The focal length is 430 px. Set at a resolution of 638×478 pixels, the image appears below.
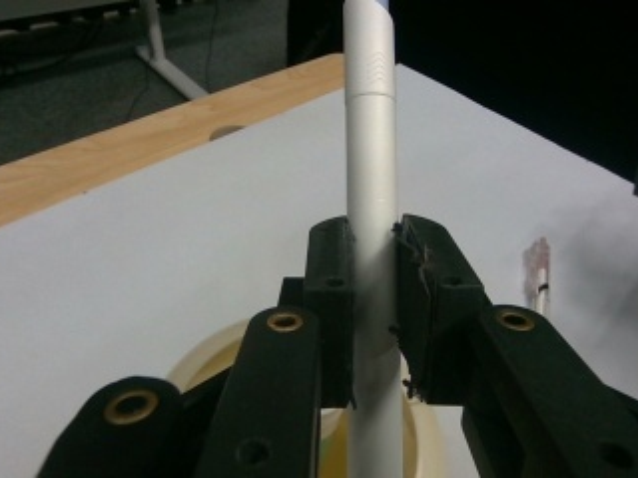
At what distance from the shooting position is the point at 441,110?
480 millimetres

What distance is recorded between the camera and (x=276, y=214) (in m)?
0.343

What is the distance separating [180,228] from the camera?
32.3 centimetres

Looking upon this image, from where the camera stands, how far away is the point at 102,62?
1.727 metres

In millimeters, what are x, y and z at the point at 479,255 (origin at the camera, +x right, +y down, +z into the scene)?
(125, 13, 334)

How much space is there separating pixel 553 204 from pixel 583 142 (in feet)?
1.446

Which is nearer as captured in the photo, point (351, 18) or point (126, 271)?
point (351, 18)

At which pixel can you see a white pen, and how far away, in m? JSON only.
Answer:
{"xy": [371, 180], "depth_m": 0.090}

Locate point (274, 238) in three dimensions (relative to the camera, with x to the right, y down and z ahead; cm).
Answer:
(-3.3, -0.1, 32.5)

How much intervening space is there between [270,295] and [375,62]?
0.216 meters

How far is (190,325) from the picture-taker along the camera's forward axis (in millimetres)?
269

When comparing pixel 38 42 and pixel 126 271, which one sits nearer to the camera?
pixel 126 271

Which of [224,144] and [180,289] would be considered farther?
[224,144]

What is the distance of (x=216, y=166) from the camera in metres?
0.375

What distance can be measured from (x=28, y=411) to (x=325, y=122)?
0.336 m

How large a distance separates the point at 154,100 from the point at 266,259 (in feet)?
4.891

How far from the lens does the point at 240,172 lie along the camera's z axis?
1.222ft

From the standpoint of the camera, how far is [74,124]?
144.5 centimetres
